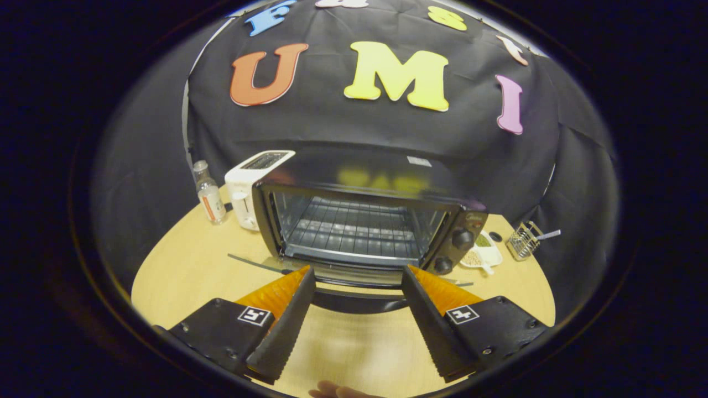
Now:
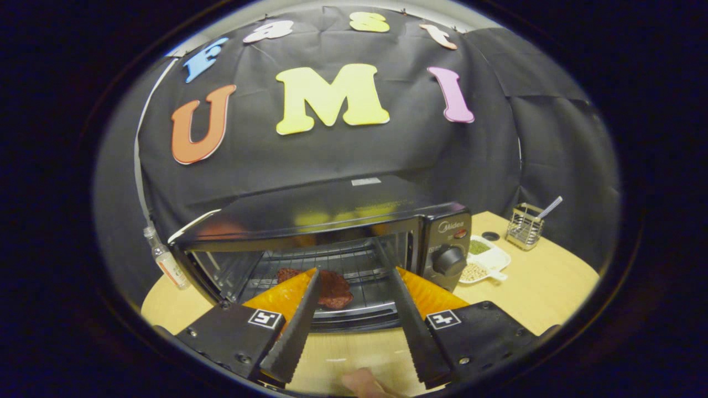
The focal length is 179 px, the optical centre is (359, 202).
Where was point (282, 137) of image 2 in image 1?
[348, 99]
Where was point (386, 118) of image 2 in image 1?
[445, 107]
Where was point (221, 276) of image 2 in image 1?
[285, 215]
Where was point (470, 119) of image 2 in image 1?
[518, 132]
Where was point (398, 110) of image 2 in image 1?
[458, 104]
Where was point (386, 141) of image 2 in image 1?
[439, 127]
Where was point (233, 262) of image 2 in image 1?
[294, 203]
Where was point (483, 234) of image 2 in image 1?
[490, 233]
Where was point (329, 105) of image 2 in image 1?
[398, 82]
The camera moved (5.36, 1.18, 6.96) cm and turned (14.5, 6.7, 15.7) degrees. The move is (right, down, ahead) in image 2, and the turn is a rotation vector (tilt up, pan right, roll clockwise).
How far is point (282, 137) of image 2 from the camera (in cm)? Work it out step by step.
In image 1: (348, 99)
Lens distortion: too large to triangulate
Depth ≈ 44.7 cm
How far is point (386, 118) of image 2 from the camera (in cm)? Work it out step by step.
In image 1: (445, 107)
Lens distortion: too large to triangulate
Depth ≈ 49.0 cm
